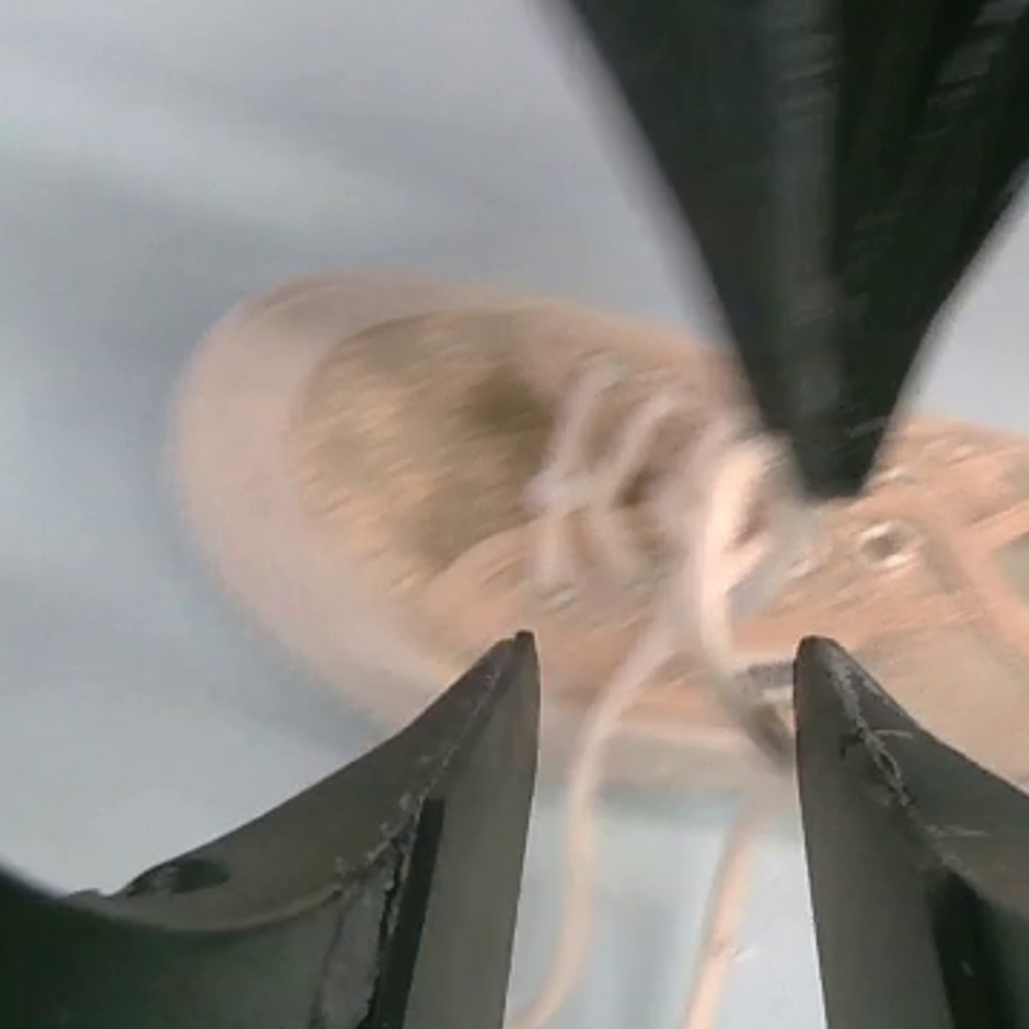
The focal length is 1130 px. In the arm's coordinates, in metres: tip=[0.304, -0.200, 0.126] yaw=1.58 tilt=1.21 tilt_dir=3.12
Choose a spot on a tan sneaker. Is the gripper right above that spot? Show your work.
Tan sneaker: at (426, 472)
Going straight down, the gripper lands at: (638, 755)
Offset right in the picture: about -0.044 m
Offset up in the picture: about 0.057 m
Picture right, in the arm's axes = (cos(yaw), sin(yaw)) = (cos(1.58), sin(1.58)) = (-0.009, 1.000)
Picture up, in the arm's axes = (-sin(yaw), cos(yaw)) = (-1.000, -0.009)
Move = offset right * picture right + offset up * picture up = -0.044 * (-0.009, 1.000) + 0.057 * (-1.000, -0.009) = (-0.057, -0.045) m
Target = tip + move = (0.304, -0.200) + (-0.057, -0.045) = (0.247, -0.245) m
Distance to move = sqrt((-0.057)^2 + (-0.045)^2) = 0.073 m
Lined up (within 0.02 m)? 0.073 >= 0.02, so no
